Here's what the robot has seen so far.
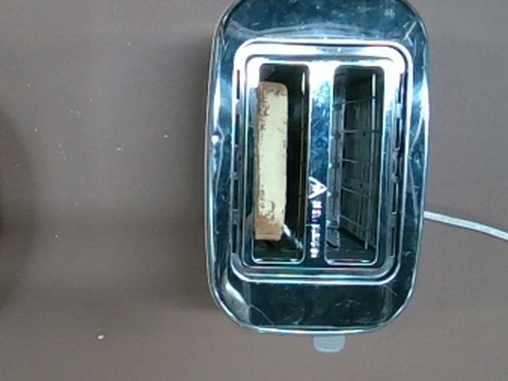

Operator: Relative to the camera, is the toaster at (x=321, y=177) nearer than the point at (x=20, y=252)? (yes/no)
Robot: yes
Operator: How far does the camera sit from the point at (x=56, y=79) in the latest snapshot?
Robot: around 22.3 in
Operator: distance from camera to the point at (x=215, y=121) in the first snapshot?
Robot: around 16.0 in
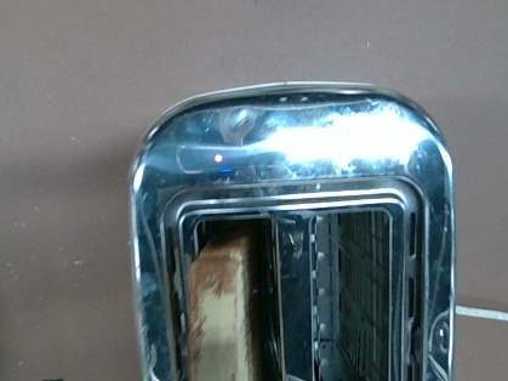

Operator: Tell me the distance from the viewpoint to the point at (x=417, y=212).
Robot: around 8.5 in
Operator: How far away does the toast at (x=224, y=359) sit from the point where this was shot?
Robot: around 7.1 in
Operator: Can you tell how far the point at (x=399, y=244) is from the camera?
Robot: around 8.7 in
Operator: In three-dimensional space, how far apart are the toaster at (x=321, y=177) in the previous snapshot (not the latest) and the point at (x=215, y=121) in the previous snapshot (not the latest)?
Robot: around 3.3 in
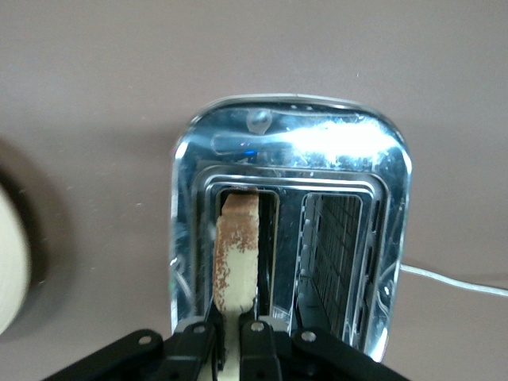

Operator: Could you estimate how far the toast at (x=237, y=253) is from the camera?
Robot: around 5.3 in
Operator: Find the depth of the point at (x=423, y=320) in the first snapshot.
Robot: around 24.4 in
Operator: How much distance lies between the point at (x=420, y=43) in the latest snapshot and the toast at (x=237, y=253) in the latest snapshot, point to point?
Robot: around 13.1 in
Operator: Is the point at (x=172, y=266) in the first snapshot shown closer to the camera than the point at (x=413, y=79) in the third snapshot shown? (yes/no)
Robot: no
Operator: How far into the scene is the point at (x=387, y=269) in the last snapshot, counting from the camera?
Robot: around 7.9 in
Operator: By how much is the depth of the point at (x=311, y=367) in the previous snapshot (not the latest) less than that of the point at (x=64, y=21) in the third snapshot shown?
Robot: 4.3 in
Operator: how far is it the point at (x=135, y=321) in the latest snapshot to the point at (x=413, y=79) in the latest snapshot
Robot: around 18.2 in
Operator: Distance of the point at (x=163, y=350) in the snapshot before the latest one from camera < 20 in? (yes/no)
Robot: yes
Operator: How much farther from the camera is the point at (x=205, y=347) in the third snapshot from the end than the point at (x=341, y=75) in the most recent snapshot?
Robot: 10.3 in
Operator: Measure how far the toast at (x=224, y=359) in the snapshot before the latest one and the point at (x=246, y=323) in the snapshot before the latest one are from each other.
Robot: around 1.1 in
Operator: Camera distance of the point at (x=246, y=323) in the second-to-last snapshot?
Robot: around 8.1 in
